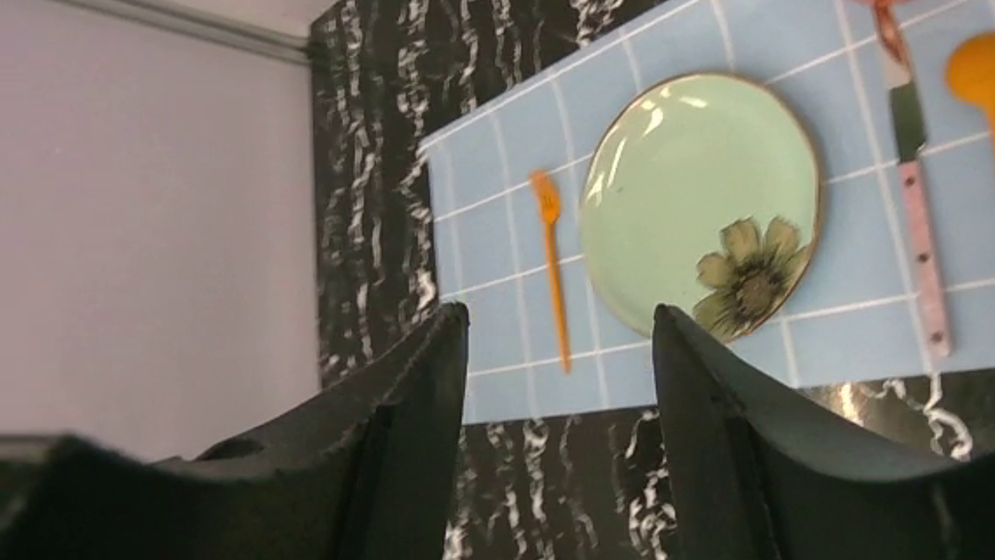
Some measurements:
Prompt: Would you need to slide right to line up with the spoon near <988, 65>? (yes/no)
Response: yes

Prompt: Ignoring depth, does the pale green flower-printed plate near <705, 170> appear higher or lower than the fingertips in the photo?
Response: higher

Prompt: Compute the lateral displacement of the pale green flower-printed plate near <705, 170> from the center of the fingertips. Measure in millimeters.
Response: 105 right

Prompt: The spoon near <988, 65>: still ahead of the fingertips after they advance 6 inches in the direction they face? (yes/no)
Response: yes

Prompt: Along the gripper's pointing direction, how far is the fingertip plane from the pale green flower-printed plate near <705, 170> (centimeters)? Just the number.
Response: 27.6

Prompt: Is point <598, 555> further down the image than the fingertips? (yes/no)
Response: yes

